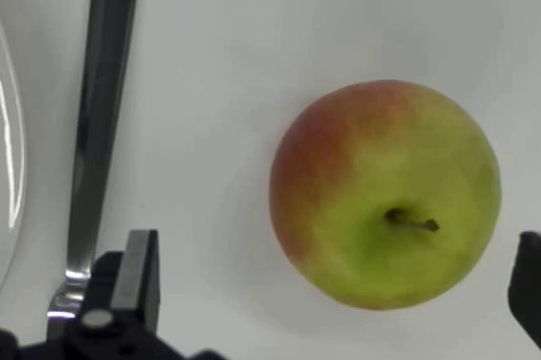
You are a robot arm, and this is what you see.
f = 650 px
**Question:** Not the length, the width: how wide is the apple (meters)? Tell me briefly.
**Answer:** Measured across, the apple comes to 0.065 meters.

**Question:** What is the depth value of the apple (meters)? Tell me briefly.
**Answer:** The apple has a depth from the camera of 0.174 meters.

